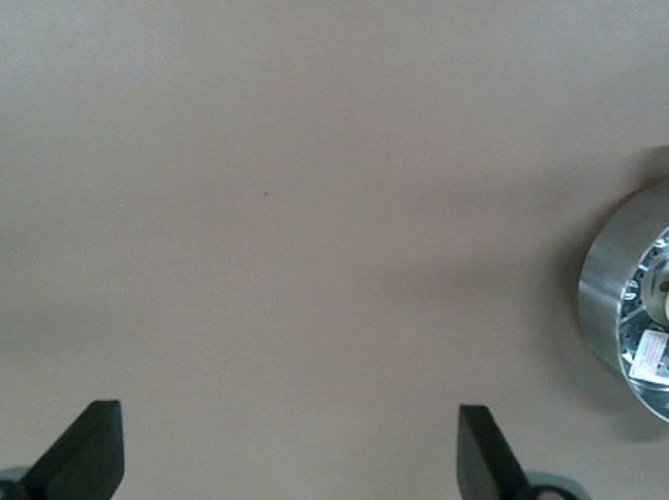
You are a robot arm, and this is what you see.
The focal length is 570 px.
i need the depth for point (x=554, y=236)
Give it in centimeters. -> Around 56.1 cm.
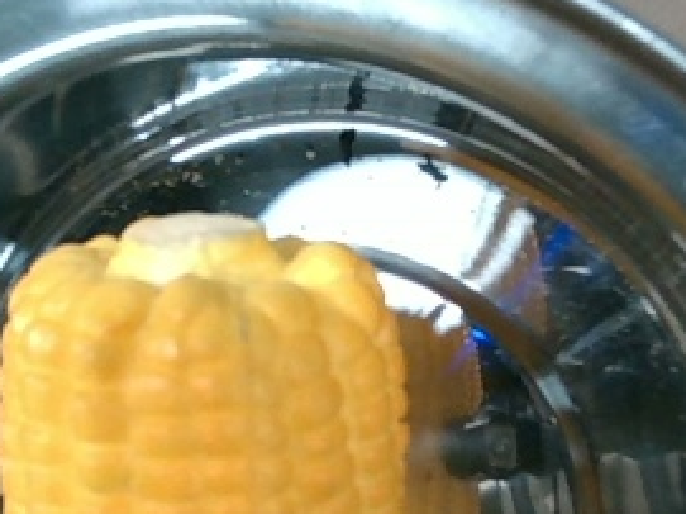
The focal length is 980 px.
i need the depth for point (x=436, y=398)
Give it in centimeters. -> Around 23.6 cm.
